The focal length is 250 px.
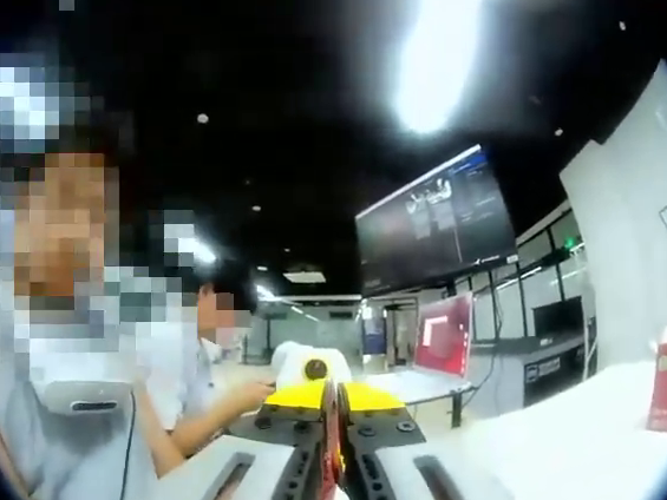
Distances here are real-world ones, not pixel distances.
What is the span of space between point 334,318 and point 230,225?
115.06 inches

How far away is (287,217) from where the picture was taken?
3.368 m

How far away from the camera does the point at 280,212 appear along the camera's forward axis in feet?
10.724

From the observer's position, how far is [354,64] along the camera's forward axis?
143.8cm

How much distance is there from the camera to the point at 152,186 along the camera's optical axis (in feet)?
8.240

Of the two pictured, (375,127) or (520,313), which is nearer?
(375,127)

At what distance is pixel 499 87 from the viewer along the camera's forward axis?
1335 mm

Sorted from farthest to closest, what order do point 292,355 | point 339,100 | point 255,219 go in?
point 255,219
point 339,100
point 292,355

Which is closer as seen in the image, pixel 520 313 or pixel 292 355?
pixel 292 355

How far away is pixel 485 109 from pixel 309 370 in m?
2.300

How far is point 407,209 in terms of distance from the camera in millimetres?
810

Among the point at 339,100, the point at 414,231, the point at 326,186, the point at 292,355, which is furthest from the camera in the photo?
the point at 326,186

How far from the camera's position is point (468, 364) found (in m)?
0.517

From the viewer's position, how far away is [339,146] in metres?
2.246

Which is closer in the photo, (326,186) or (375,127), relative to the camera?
(375,127)

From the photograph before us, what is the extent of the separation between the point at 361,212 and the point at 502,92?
67.41 inches

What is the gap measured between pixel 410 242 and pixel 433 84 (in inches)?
51.99

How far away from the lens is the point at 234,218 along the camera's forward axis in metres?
3.379

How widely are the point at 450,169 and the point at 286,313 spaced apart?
4.755 metres

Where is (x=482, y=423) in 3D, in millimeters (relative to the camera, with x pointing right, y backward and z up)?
(404, -462, -462)

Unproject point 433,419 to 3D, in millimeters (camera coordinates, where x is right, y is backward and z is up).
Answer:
(350, -669, -581)

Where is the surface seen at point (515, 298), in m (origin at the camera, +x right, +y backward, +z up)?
(3.260, -3.562, -0.826)

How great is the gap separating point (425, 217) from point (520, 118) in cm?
192.6
